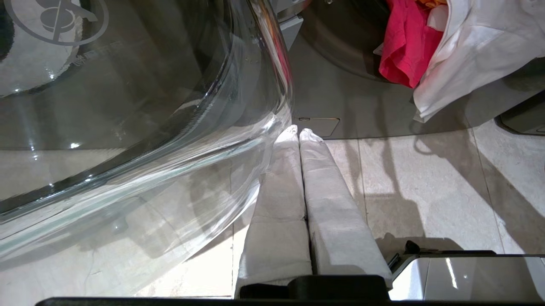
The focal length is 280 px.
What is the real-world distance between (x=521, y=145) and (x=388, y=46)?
2.218 ft

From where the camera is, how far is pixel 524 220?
707 millimetres

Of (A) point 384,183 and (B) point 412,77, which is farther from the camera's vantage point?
(A) point 384,183

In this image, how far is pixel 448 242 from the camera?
67.2 centimetres

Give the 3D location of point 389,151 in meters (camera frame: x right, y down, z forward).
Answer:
(0.309, -0.016, 0.736)

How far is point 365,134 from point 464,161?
32.3 centimetres

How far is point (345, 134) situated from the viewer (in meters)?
0.673

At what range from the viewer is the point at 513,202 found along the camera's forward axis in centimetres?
72.1

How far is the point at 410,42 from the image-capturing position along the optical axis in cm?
39.3

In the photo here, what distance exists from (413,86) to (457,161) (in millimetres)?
414

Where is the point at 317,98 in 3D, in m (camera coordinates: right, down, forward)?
(0.087, -0.116, 0.543)

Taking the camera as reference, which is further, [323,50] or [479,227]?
[479,227]

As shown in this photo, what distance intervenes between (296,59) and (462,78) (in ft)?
0.882

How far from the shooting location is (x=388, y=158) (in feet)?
2.396

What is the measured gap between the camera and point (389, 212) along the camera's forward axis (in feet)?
2.243

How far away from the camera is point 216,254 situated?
617 mm

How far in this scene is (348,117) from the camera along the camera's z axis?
59.4cm

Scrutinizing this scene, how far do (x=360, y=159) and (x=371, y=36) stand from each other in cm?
37.8

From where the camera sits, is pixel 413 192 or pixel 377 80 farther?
pixel 413 192

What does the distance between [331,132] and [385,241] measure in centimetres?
29.2

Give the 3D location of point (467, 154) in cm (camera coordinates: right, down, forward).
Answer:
(53.1, -0.8, 75.2)
